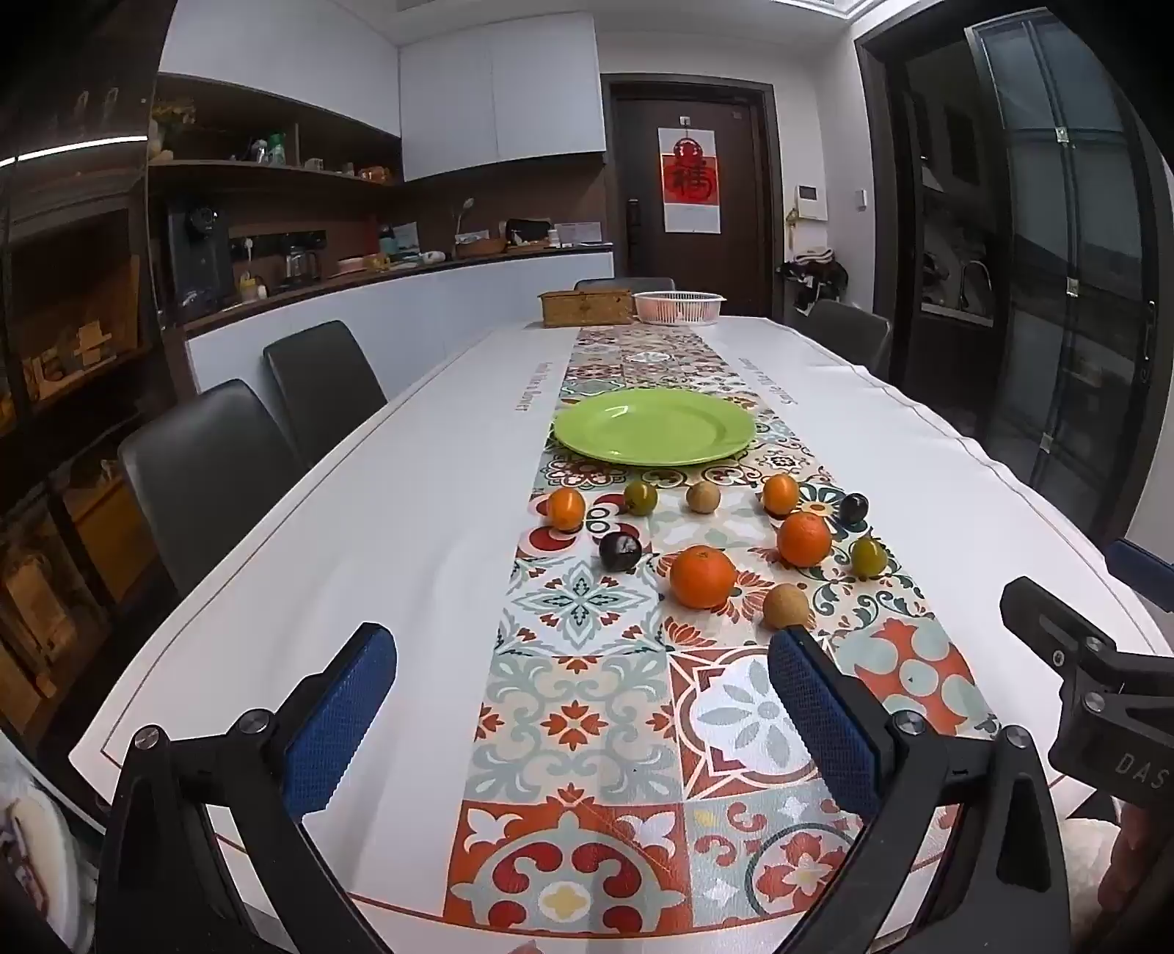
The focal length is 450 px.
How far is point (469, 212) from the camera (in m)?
2.07
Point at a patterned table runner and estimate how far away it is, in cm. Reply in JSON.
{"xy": [646, 789], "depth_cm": 17.1}
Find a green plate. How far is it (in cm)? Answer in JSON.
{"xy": [637, 425], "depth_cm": 51.7}
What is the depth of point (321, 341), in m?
1.07
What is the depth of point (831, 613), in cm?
25.1
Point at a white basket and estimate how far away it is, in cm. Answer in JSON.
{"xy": [654, 306], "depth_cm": 117.2}
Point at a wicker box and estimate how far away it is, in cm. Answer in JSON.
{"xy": [564, 310], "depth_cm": 120.1}
